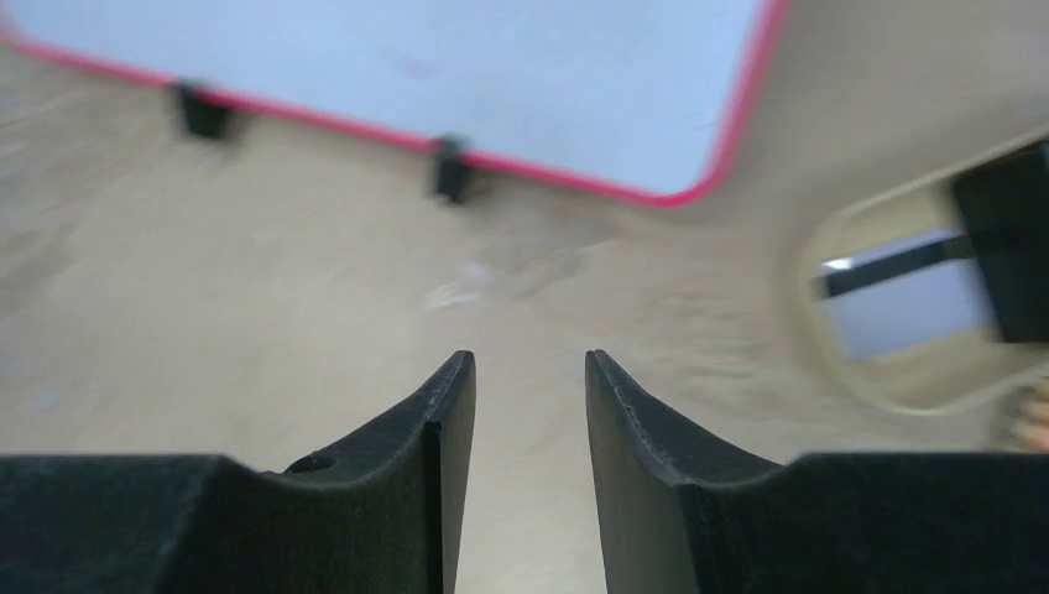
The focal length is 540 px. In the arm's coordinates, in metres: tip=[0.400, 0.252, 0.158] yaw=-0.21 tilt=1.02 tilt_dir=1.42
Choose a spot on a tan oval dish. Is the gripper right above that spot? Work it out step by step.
Tan oval dish: pixel (817, 322)
Going straight down, the gripper lands at: (556, 366)
Offset right in the picture ≈ 0.140 m
Offset up in the picture ≈ 0.024 m
Picture right, in the arm's axes = (cos(yaw), sin(yaw)) = (cos(-0.21), sin(-0.21)) = (0.978, -0.208)
Picture up, in the arm's axes = (-sin(yaw), cos(yaw)) = (0.208, 0.978)
Move = offset right · picture right + offset up · picture up = 0.140 · (0.978, -0.208) + 0.024 · (0.208, 0.978) = (0.142, -0.006) m
Goal = tip + move = (0.400, 0.252) + (0.142, -0.006) = (0.542, 0.246) m
Distance to move = √(0.142² + (-0.006)²) = 0.142 m
Lined up (within 0.02 m)? 0.142 ≥ 0.02, so no
